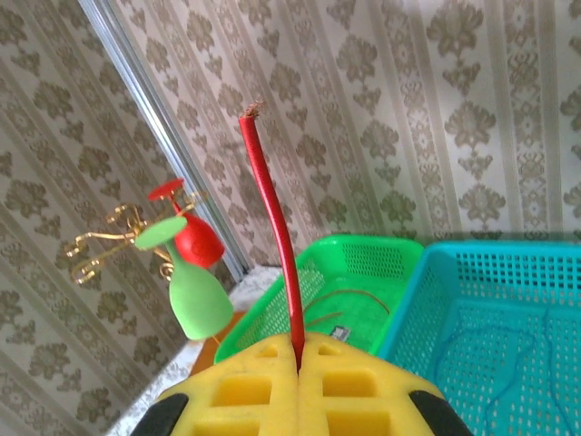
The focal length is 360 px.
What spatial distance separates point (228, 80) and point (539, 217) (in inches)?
23.24

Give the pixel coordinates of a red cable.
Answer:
(272, 209)

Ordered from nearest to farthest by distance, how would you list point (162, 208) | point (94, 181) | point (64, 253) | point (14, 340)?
point (14, 340) < point (64, 253) < point (94, 181) < point (162, 208)

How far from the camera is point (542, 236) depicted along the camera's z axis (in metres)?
0.551

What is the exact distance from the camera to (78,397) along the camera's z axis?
2.275 ft

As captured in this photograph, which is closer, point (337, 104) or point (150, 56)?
point (337, 104)

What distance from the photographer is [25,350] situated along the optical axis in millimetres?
629

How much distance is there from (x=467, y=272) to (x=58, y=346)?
2.494 ft

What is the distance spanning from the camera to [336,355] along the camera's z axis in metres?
0.078

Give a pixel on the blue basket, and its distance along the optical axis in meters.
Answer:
(508,291), 0.564 meters

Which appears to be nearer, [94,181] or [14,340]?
[14,340]

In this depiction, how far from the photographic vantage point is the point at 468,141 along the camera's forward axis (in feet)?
1.731

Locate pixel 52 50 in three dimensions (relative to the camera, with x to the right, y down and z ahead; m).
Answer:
(-0.462, -0.321, 0.672)

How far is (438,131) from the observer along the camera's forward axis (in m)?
0.542

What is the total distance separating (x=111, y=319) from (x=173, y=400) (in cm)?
79.9

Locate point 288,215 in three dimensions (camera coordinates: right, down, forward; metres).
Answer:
(-0.011, -0.005, 0.826)

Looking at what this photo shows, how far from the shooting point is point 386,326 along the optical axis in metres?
0.512

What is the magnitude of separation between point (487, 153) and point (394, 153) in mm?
142

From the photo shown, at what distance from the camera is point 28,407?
0.630m
